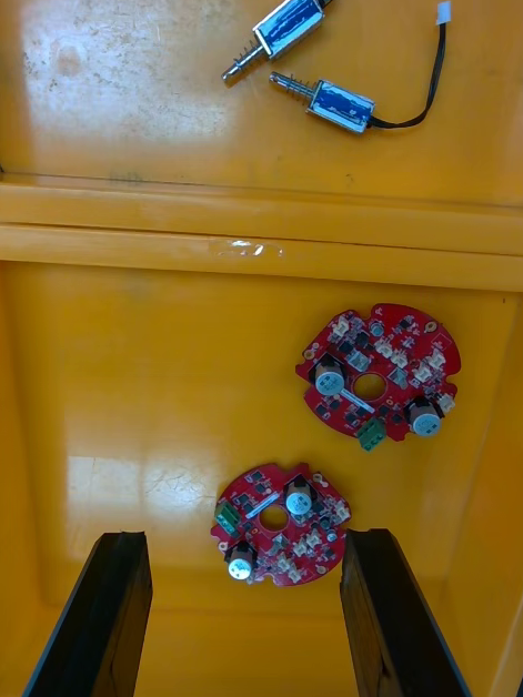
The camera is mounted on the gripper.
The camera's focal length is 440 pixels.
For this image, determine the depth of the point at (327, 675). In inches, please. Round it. Looks like 12 inches.
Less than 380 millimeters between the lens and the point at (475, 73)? Yes.
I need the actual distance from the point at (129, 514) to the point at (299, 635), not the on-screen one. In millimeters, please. My estimate is 157 millimeters.
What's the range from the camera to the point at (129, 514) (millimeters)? 305 millimeters or so.
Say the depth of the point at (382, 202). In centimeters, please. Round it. Approximately 23 centimeters.
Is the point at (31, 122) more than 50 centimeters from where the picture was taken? No.
